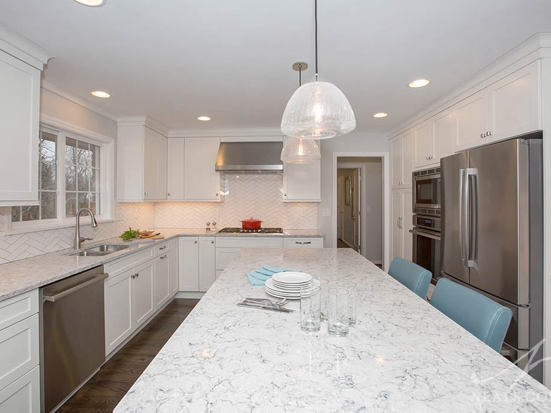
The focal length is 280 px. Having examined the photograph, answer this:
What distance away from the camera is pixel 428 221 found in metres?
2.99

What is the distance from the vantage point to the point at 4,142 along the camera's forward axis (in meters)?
1.67

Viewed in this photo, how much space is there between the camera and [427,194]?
3.05 meters

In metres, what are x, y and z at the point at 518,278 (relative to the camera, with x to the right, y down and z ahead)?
(1.56, 0.46, 1.85)

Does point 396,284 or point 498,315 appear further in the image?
point 396,284

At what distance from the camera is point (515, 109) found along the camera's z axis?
2.02m

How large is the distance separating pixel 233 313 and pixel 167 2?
158cm

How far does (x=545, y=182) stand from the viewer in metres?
1.83

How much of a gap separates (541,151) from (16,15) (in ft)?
10.7

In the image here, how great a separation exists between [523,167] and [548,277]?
0.71m

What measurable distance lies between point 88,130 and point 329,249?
2.76 metres

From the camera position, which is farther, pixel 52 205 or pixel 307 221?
pixel 307 221

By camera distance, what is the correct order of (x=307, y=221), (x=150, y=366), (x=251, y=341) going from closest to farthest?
(x=150, y=366)
(x=251, y=341)
(x=307, y=221)

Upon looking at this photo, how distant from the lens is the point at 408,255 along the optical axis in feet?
11.9

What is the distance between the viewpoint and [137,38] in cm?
173

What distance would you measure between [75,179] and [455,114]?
149 inches

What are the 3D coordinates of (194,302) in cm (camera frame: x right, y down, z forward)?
(-111, 131, 376)

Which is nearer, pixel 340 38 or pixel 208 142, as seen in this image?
pixel 340 38

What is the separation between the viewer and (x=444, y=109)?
2.85m

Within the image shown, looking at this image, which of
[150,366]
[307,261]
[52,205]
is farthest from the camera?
[52,205]

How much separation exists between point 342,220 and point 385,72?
5884mm

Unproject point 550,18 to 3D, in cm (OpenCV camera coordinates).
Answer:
(156, -107, 164)

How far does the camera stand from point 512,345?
190 cm
